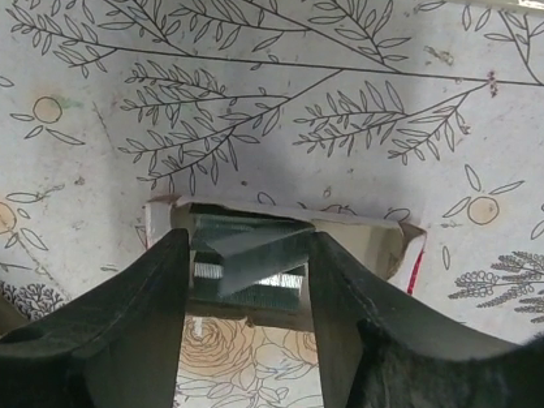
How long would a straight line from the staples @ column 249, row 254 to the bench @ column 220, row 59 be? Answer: About 2.2 in
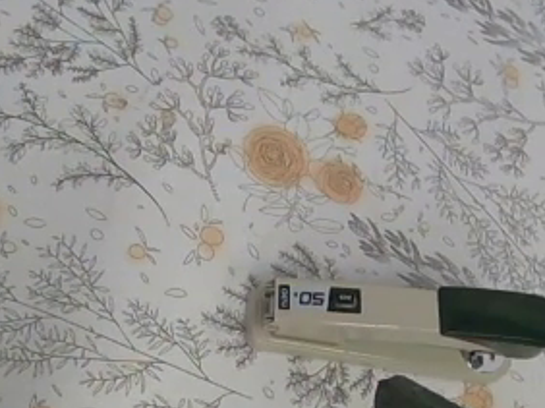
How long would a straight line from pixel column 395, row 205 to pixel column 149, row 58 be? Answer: About 6.5 in
